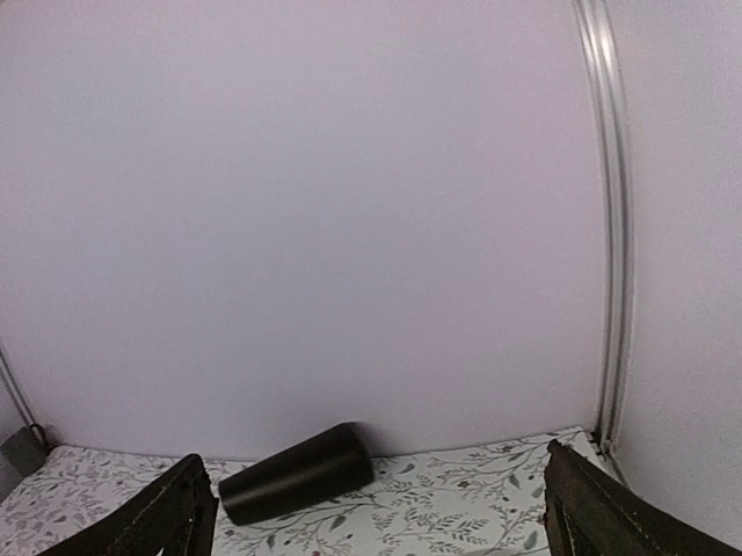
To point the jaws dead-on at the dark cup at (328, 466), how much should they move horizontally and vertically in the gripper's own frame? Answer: left 5.8cm and down 34.1cm
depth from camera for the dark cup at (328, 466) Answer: 47.6cm
